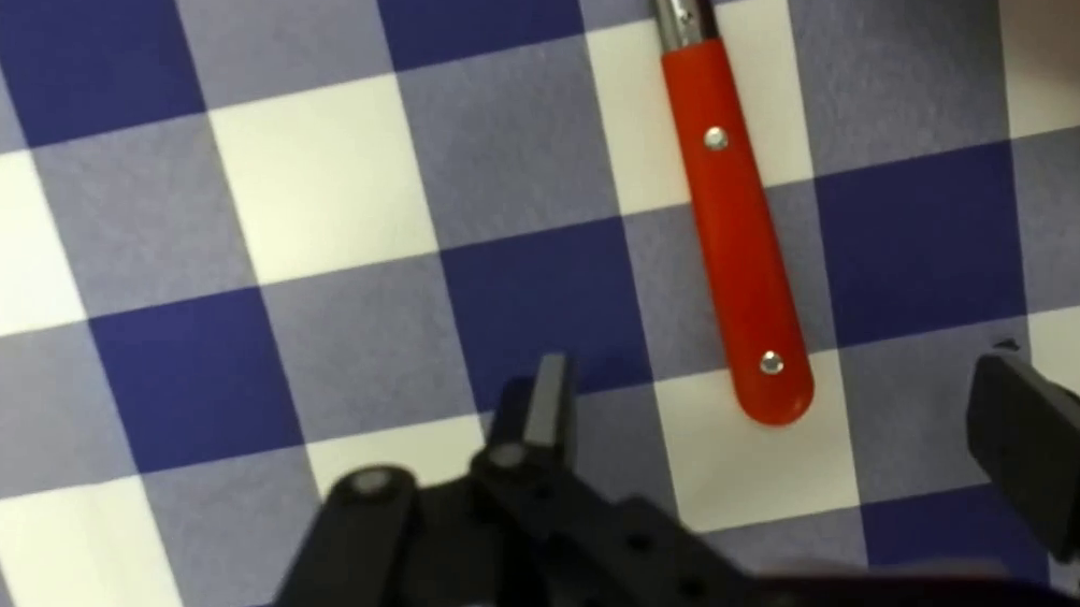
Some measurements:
Prompt: From this photo, how wide is the handle (m)?
Response: approximately 0.016 m

Prompt: Tell me the distance between the camera and the handle. Report lengths in m.
Response: approximately 0.176 m

Prompt: What is the longest measurement of the handle (m)?
Response: approximately 0.087 m

